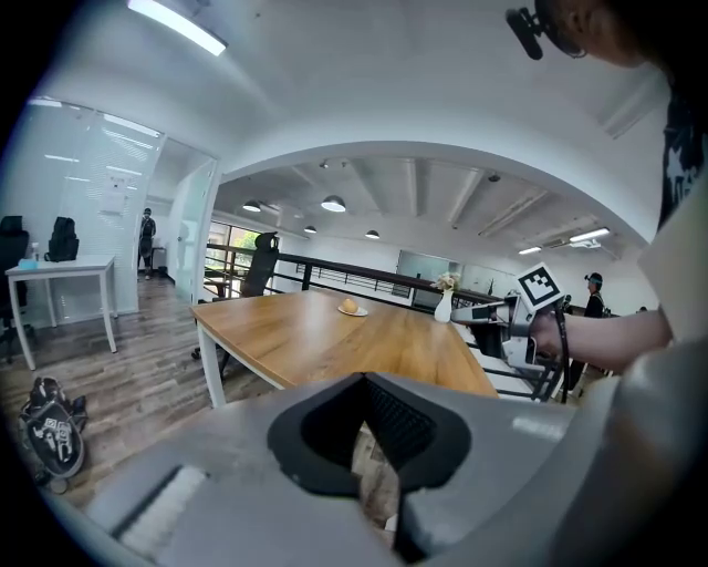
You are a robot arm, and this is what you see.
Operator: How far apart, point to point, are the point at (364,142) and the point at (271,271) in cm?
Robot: Approx. 145 cm.
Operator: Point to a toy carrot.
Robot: I can't tell, because I don't see any toy carrot.
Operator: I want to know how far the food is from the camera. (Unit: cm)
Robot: Approx. 79 cm.
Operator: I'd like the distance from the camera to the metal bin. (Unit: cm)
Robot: I can't tell, because I don't see any metal bin.
